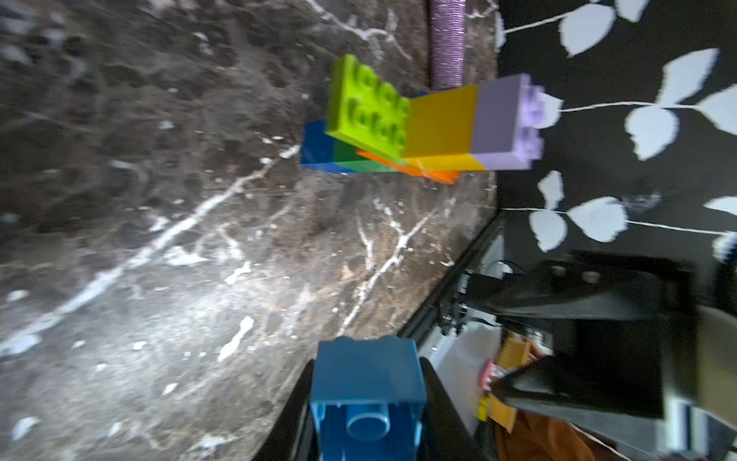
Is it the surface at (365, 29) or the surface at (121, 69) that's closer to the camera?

The surface at (121, 69)

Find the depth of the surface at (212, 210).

165 millimeters

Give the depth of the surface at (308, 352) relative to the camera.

237 millimeters

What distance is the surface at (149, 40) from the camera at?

134 millimeters

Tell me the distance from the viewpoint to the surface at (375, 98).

123 millimeters

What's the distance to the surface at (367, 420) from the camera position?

79 millimeters

